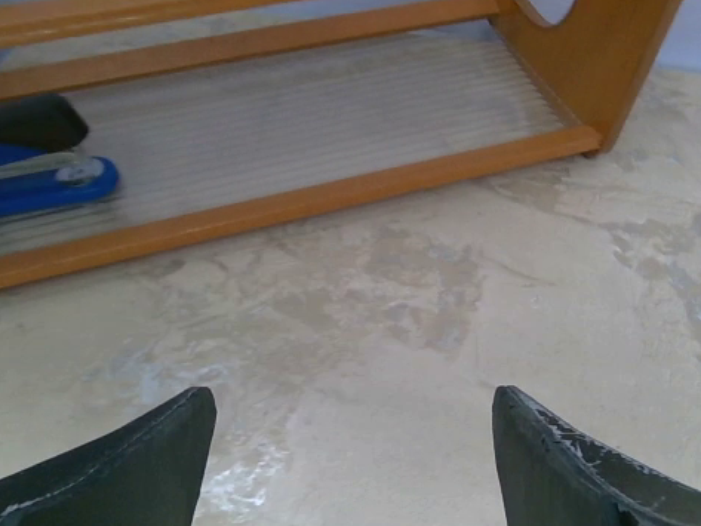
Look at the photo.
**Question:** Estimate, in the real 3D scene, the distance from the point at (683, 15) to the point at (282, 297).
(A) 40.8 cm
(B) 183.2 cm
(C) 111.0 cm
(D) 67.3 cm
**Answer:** A

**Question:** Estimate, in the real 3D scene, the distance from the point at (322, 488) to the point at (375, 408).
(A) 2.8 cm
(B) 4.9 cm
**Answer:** B

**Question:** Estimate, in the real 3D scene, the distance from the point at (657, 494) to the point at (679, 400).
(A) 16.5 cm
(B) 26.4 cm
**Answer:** B

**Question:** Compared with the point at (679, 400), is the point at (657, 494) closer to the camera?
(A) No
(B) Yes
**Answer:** B

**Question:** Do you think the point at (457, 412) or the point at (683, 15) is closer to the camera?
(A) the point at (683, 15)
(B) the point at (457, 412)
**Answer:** B

